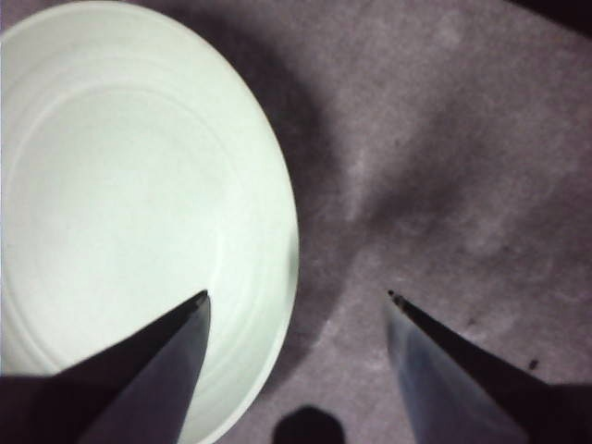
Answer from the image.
| the pale green plate at (119, 203) lateral displacement from the gripper axis | Left: 88 mm |
| the pale green plate at (119, 203) vertical misalignment, end effector frame | Up: 7 mm |
| the pale green plate at (119, 203) offset from fingertips along pointing direction | 76 mm |
